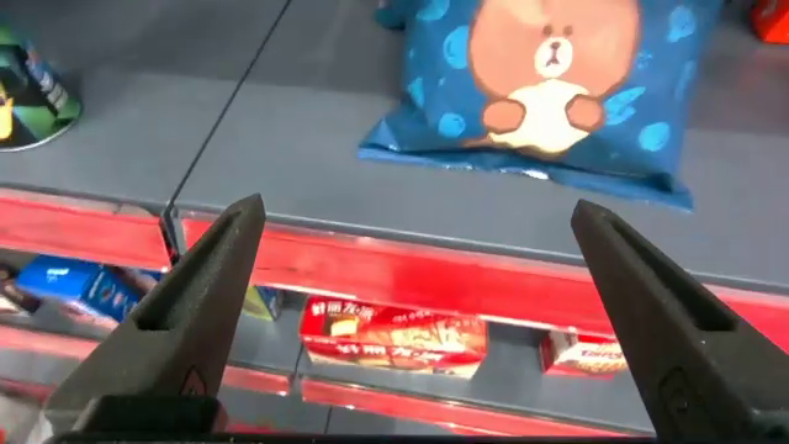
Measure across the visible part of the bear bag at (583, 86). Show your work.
Physical size ≈ 16.0 cm
Edge pixels: (405, 59), (687, 102)
Apparent size = √((687 − 405)² + (102 − 59)²) = 285 px
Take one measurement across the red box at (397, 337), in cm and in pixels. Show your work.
Physical size ≈ 24.2 cm
Edge pixels: (301, 327), (486, 347)
Apparent size = √((486 − 301)² + (347 − 327)²) = 186 px
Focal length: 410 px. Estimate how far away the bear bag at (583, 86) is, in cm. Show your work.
Depth = focal length × physical size / apparent size = 410 × 16.0 / 285 = 23.0 cm
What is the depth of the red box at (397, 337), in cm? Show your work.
Depth = focal length × physical size / apparent size = 410 × 24.2 / 186 = 53.3 cm
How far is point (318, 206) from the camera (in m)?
0.254
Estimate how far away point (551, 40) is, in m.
0.203
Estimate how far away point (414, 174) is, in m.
0.269
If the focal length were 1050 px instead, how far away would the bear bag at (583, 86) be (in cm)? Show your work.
Depth = focal length × physical size / apparent size = 1050 × 16.0 / 285 = 58.9 cm
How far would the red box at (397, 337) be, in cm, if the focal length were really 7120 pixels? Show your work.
Depth = focal length × physical size / apparent size = 7120 × 24.2 / 186 = 926.4 cm
